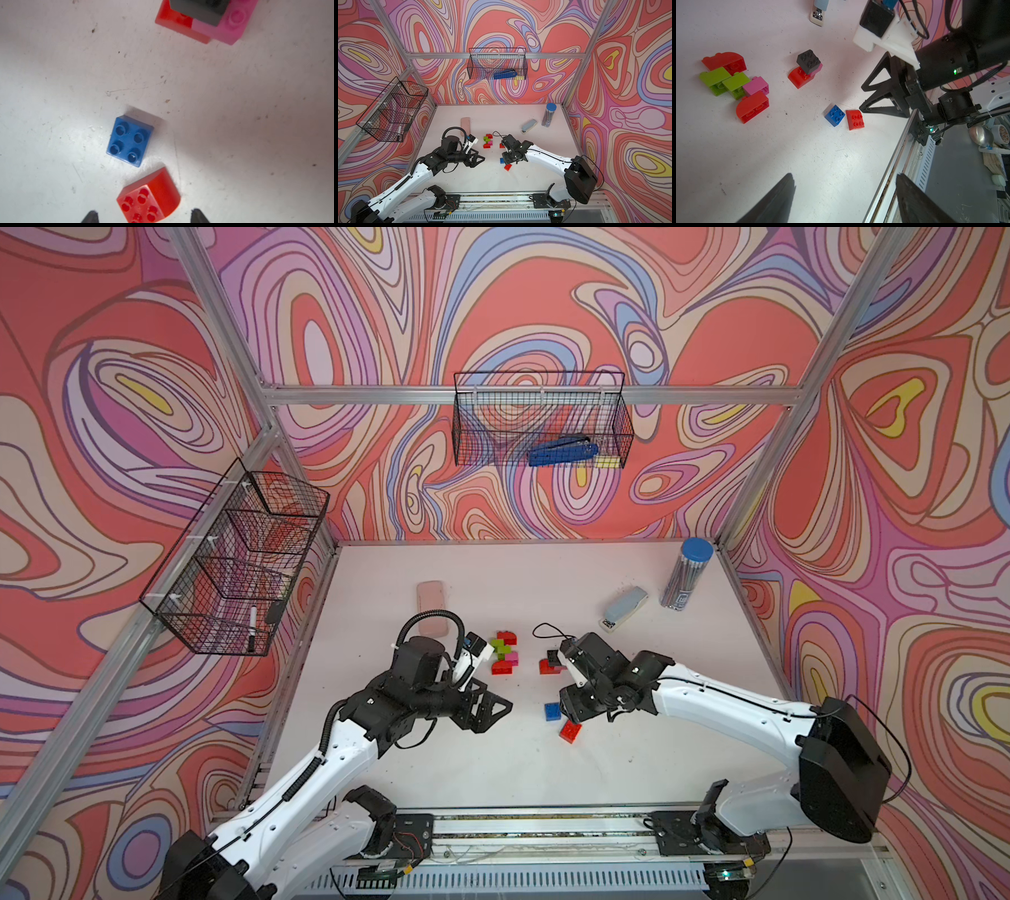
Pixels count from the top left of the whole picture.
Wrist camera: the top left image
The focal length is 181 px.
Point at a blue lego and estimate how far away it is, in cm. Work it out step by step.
Pixel: (130, 140)
Edge pixels: (122, 160), (135, 119)
Span in pixels = sqrt((135 - 122)^2 + (160 - 119)^2) = 43 px
True span ≈ 3.5 cm
Distance from the camera = focal length * true span / span in pixels = 181 * 3.5 / 43 = 14.7 cm
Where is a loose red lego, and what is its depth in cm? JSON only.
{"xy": [148, 200], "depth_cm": 15.8}
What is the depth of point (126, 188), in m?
0.175
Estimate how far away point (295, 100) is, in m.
0.146
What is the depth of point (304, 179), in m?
0.150
